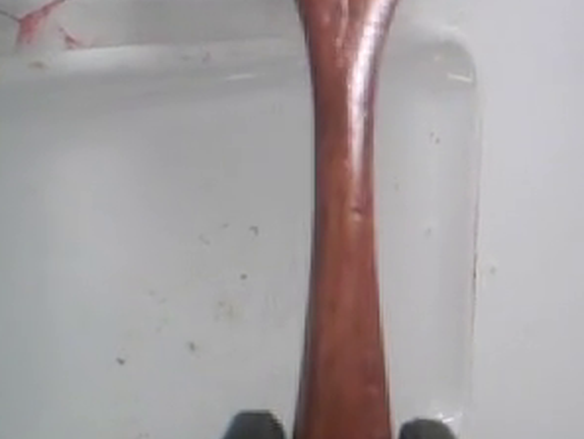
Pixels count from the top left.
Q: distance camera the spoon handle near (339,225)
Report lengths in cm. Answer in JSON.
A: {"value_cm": 11.5}
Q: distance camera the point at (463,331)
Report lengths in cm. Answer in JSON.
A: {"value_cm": 43.5}
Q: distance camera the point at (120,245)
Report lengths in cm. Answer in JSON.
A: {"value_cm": 28.8}
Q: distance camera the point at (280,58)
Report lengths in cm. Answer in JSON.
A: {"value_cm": 32.7}
